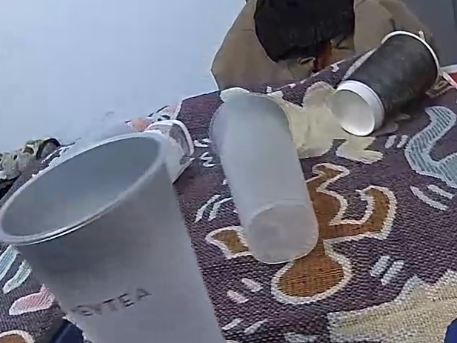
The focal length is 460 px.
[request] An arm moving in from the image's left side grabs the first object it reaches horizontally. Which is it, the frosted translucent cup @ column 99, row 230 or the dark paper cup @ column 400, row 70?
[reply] the frosted translucent cup
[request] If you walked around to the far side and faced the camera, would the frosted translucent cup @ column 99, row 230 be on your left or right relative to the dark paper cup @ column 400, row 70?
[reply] right
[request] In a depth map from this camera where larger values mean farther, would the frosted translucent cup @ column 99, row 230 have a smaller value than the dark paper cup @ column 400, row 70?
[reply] yes
